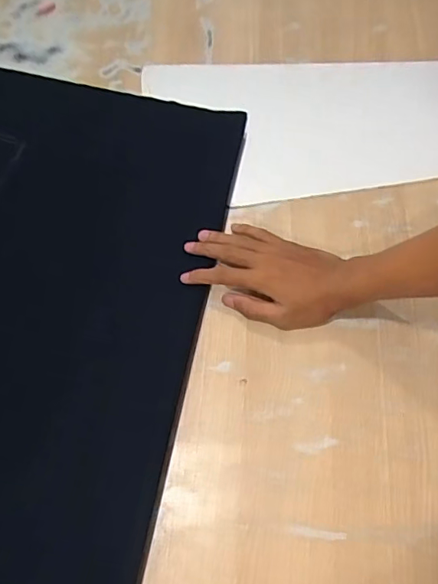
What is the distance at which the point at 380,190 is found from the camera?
623 millimetres

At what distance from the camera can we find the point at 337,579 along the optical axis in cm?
44.7

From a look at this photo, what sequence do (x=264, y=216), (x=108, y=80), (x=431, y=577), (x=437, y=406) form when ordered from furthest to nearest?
(x=108, y=80)
(x=264, y=216)
(x=437, y=406)
(x=431, y=577)

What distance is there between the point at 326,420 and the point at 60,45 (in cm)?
67.5

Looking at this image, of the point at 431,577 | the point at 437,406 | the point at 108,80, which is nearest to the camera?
the point at 431,577

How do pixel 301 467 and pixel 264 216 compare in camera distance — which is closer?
pixel 301 467

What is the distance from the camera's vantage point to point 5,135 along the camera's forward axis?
0.735 metres

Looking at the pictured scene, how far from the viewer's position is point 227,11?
795 millimetres

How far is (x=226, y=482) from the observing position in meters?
0.491

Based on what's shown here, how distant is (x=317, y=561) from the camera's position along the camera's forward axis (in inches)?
17.93

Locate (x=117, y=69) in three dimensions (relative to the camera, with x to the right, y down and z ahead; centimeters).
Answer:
(-14.6, -32.4, 76.1)

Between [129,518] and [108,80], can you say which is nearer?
[129,518]

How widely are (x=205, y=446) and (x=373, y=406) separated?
7.11 inches

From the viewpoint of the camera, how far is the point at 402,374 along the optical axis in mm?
519

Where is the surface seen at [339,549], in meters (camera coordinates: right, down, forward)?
(0.116, 0.249, 0.457)

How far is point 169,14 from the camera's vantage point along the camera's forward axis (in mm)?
806

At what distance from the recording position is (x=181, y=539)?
1.549 feet

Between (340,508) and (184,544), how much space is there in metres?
0.156

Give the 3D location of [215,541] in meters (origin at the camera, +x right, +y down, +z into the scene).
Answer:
(-0.003, 0.242, 0.469)

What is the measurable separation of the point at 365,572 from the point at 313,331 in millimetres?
247

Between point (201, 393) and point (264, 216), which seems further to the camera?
point (264, 216)

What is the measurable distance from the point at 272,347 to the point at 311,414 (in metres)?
0.086

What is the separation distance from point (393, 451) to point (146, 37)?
26.83 inches
